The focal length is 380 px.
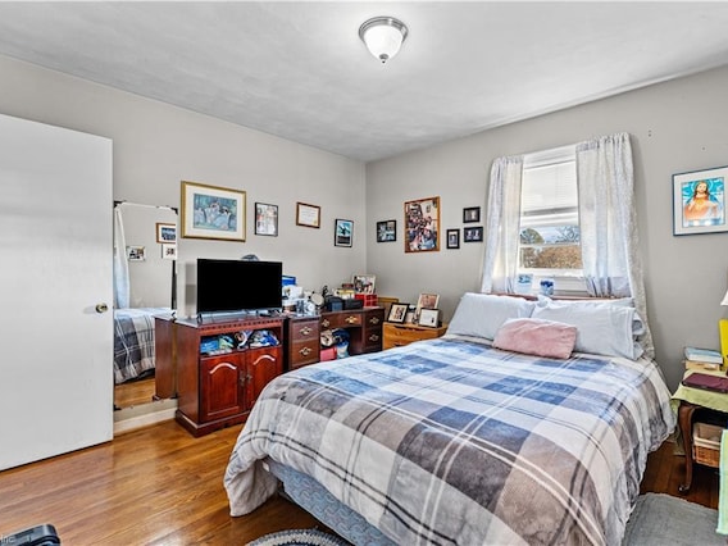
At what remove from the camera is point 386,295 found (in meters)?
4.62

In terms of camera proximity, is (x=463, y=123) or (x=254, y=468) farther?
(x=463, y=123)

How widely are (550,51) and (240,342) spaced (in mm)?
3069

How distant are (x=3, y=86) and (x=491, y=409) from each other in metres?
3.55

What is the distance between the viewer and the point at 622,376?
201 cm

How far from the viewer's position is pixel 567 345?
2.41 m

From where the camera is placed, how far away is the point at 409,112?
10.8 feet

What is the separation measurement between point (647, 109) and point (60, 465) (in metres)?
4.75

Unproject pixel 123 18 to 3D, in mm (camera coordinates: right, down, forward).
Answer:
(-1325, -1411, 2145)

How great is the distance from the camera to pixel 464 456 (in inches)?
47.2

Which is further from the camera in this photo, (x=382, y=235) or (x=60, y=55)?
(x=382, y=235)

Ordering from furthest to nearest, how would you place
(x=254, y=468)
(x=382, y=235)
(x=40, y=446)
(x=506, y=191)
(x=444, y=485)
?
(x=382, y=235) > (x=506, y=191) > (x=40, y=446) > (x=254, y=468) > (x=444, y=485)

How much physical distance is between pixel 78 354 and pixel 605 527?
10.3ft

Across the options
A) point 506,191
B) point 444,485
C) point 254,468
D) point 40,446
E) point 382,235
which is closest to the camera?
point 444,485

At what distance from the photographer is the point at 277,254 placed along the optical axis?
4004 mm

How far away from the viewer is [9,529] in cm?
186

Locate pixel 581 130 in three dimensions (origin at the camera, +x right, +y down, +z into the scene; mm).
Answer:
(1827, -1197, 3060)

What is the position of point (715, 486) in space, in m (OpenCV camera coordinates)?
(1.98, 1.20, 2.01)

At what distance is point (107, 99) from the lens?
2968 millimetres

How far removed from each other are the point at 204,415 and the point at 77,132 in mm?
2202

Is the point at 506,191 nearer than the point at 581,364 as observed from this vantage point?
No

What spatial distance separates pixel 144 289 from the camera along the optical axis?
3110mm

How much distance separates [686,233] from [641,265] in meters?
0.34
